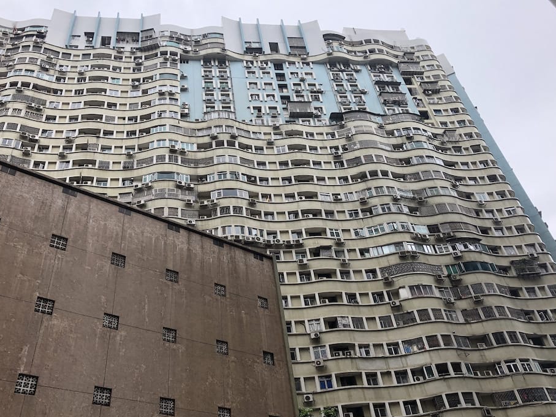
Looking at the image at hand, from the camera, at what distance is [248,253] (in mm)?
29626

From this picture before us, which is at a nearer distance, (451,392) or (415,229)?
(451,392)

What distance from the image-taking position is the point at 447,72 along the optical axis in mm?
67926

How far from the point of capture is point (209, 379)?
22.9 metres

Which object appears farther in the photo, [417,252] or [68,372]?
[417,252]

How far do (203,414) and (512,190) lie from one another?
4229cm

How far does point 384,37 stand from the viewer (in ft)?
232

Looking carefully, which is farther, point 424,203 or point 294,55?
point 294,55

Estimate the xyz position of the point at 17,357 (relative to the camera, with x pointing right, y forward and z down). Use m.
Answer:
(-9.72, 17.96, 5.55)

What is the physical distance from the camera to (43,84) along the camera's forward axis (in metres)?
52.7

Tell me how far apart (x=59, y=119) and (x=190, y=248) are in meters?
31.1

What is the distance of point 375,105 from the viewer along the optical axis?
58225mm

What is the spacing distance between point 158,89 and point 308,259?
90.2 ft

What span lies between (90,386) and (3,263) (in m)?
6.12

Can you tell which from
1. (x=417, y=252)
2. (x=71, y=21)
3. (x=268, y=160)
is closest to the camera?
(x=417, y=252)

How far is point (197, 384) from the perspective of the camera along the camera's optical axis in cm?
2238

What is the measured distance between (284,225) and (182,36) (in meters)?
34.4

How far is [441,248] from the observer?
41.9 m

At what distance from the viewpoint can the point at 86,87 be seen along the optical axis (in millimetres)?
54054

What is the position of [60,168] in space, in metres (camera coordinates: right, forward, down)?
(-20.35, 45.31, -3.75)

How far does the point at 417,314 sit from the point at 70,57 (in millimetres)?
48610

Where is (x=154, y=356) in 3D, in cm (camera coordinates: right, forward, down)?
(-558, 2180, 667)

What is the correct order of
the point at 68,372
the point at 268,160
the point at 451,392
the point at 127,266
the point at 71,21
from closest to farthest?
the point at 68,372
the point at 127,266
the point at 451,392
the point at 268,160
the point at 71,21
